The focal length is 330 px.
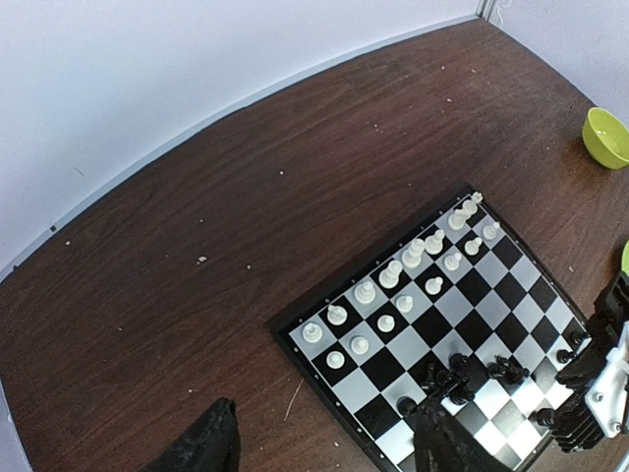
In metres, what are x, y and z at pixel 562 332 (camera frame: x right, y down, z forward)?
(0.264, 0.097, 0.292)

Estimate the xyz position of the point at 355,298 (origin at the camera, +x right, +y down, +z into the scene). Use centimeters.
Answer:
(3.0, 5.1, 31.3)

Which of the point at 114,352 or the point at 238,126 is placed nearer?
the point at 114,352

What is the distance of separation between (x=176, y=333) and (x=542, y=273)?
0.41 metres

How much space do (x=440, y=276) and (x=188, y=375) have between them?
274 millimetres

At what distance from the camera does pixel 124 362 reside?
0.30 metres

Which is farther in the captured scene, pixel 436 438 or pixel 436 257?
pixel 436 257

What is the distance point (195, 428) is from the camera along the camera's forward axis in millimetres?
71

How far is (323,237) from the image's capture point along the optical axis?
0.36m

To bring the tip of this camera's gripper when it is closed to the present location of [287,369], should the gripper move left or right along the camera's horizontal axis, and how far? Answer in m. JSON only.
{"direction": "left", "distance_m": 0.036}

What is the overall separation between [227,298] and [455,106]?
41.2 cm

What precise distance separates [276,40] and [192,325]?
39.6cm

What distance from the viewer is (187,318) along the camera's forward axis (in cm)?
32.2

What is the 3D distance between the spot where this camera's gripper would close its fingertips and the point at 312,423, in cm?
22.1

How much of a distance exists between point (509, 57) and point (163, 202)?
66.0 cm

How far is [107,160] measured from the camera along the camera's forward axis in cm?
38.5

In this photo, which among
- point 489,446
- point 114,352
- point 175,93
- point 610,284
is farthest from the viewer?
point 175,93

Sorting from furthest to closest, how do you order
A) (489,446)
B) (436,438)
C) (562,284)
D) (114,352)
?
(562,284) > (114,352) > (489,446) > (436,438)

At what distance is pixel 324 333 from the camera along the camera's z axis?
0.985ft

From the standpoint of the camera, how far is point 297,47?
44.4cm

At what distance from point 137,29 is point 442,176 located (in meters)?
0.41

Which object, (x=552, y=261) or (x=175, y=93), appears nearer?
(x=552, y=261)

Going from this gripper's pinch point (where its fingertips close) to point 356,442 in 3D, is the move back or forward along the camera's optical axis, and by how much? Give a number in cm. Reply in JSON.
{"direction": "forward", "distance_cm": 16.9}

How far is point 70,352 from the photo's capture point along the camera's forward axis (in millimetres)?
301

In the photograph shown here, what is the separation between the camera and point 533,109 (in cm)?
44.9

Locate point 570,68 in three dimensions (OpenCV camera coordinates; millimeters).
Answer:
(541, -387, 515)

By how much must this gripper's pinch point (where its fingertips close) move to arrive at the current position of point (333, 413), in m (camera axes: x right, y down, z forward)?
(0.008, 0.099, 0.180)
